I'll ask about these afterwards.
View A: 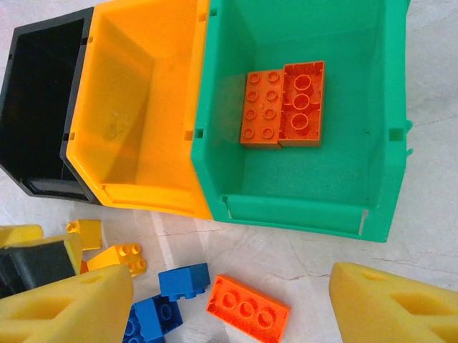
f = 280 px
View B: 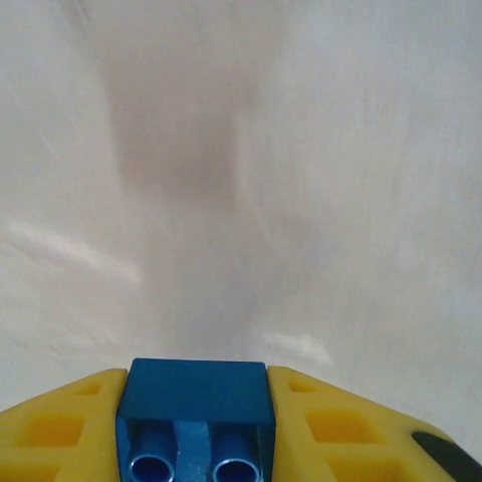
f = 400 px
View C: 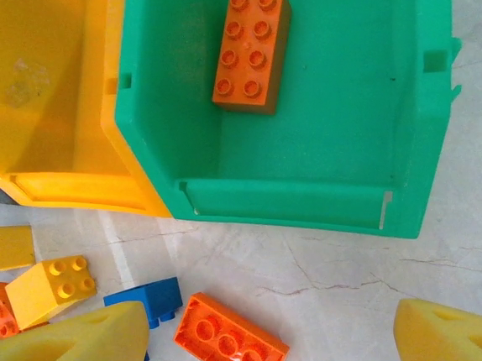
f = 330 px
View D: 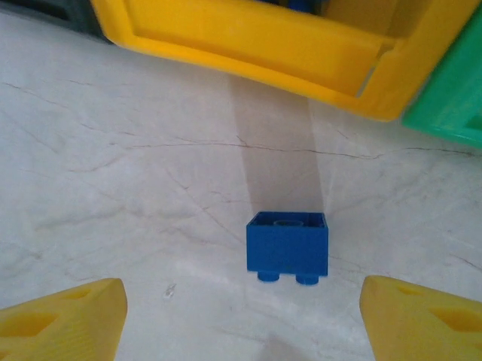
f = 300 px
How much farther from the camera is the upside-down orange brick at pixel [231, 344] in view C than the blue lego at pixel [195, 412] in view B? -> 11.7 centimetres.
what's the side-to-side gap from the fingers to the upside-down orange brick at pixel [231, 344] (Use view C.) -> Left by 2.1 centimetres.
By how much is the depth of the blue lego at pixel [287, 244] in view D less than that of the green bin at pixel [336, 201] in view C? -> 2.6 centimetres.
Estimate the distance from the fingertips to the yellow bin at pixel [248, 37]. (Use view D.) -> Around 8.3 centimetres.
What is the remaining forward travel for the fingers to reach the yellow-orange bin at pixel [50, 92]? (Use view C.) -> Around 16.1 centimetres.
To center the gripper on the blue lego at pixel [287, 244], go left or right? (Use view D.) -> Right.
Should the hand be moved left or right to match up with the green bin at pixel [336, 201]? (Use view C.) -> Right.
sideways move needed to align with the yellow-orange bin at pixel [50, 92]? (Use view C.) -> Left by 14.8 centimetres.
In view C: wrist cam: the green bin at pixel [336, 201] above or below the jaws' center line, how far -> Up by 0.7 centimetres.
